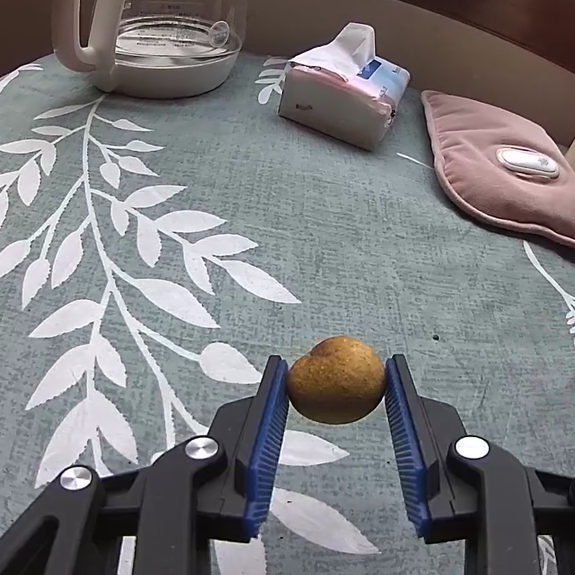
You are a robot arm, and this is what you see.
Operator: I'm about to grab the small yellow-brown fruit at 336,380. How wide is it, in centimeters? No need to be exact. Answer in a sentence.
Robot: A grasp on the small yellow-brown fruit at 336,380 requires a jaw opening of about 3 cm.
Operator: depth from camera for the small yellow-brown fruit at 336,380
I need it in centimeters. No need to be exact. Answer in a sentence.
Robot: In camera coordinates, the small yellow-brown fruit at 336,380 has a depth of 11 cm.
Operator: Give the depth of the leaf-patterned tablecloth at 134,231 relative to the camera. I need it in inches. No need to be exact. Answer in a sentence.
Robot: The camera is separated from the leaf-patterned tablecloth at 134,231 by 8 in.
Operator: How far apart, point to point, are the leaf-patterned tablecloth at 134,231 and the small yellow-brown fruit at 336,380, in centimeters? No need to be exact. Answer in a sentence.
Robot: Taking depth into account, the leaf-patterned tablecloth at 134,231 and the small yellow-brown fruit at 336,380 are 15 cm apart.
